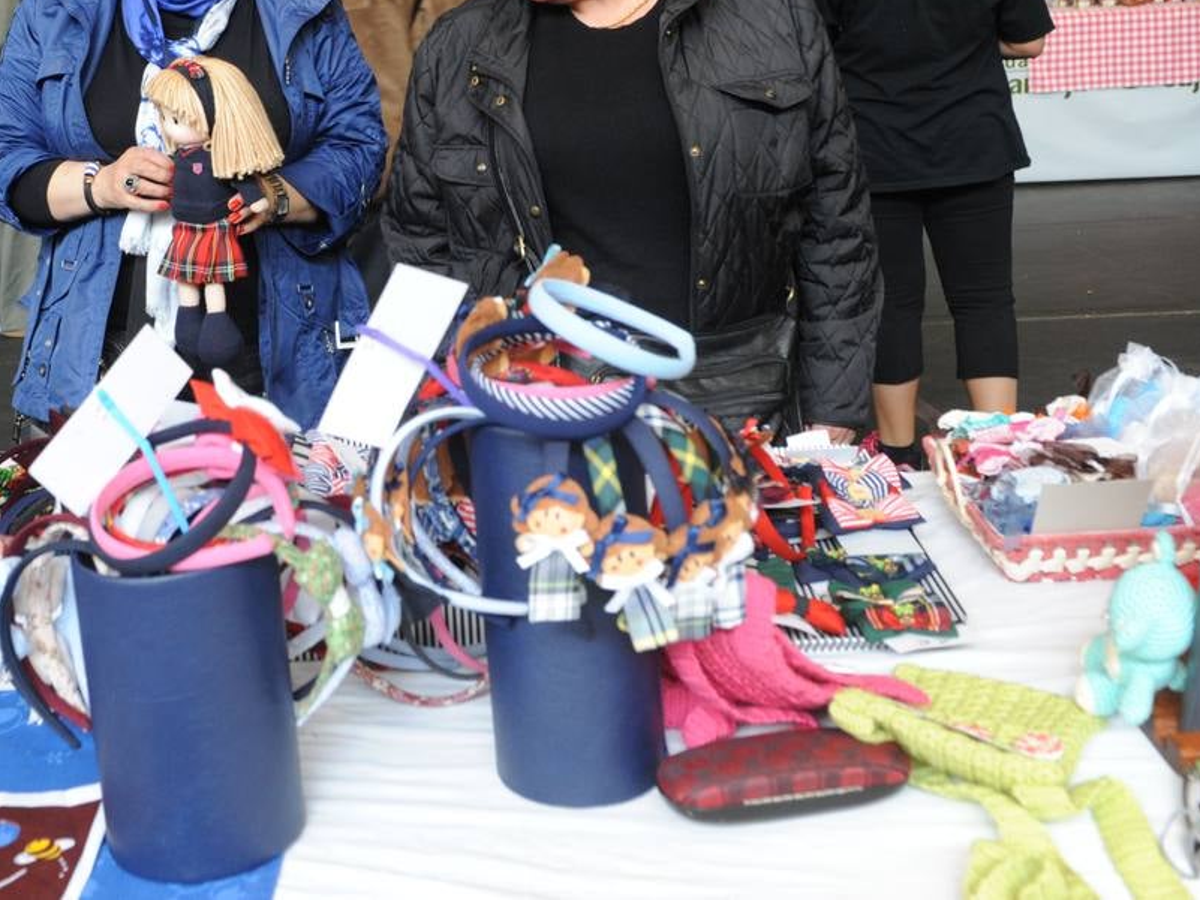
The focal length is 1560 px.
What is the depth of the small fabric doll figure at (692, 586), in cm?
105.6
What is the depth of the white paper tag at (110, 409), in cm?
110.1
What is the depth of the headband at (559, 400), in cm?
105.4
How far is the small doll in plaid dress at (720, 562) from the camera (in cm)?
107.1
